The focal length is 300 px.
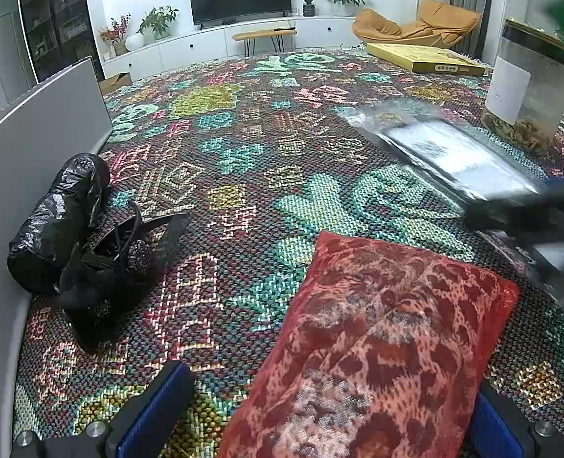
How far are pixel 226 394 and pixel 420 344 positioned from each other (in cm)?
7.5

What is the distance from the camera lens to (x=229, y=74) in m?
0.40

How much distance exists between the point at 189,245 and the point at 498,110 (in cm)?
29.1

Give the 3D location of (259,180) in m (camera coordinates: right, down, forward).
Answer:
(-0.015, -0.032, 0.195)

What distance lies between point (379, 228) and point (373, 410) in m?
0.11

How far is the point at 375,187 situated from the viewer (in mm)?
178

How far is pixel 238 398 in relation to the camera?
10.0cm

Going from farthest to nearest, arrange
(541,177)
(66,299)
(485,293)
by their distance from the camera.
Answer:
(541,177), (66,299), (485,293)

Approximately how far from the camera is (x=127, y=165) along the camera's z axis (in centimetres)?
23.5

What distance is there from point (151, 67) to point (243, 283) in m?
2.96

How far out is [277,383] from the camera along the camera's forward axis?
0.07 meters

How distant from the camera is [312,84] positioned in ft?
1.08

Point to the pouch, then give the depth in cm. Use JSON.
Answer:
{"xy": [363, 381], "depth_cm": 6.0}

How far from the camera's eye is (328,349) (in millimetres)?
69

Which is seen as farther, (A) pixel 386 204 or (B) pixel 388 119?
(B) pixel 388 119

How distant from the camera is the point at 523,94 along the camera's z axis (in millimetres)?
188

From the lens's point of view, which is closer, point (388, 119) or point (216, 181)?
point (216, 181)

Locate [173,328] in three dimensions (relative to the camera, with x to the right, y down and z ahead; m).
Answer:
(-0.049, 0.043, 0.123)
